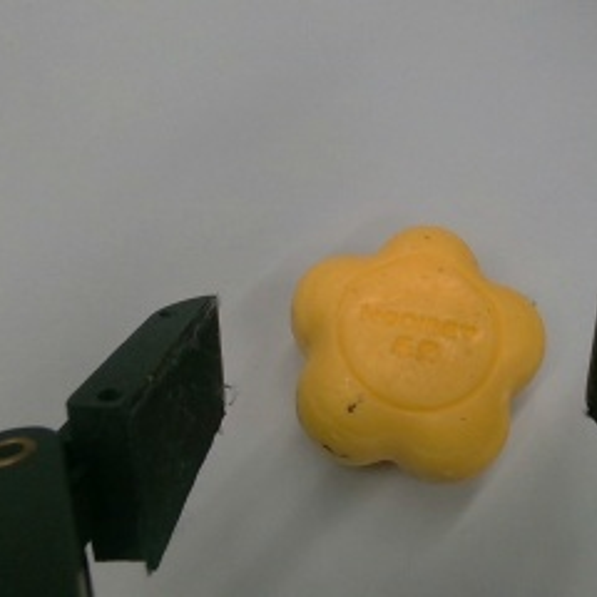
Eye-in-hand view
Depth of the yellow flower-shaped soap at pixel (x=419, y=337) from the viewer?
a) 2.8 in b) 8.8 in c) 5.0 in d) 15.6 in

c

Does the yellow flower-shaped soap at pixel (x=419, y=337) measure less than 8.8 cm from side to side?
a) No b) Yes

b

